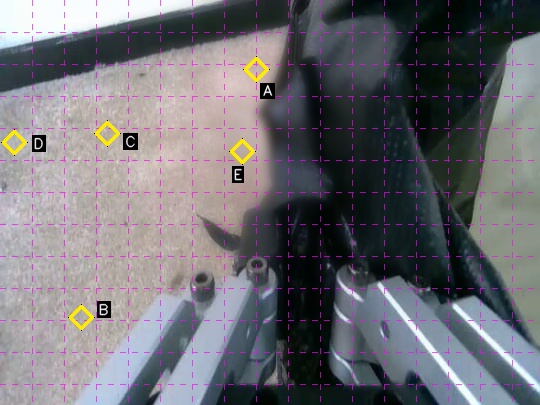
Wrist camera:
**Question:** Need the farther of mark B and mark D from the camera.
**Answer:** mark D

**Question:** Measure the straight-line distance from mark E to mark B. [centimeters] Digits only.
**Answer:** 27.1

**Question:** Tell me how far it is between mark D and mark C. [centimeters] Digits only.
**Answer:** 14.8

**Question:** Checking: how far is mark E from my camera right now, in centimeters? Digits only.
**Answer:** 42.2

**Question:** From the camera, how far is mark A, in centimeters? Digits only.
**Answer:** 47.1

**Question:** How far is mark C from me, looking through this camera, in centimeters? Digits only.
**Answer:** 43.3

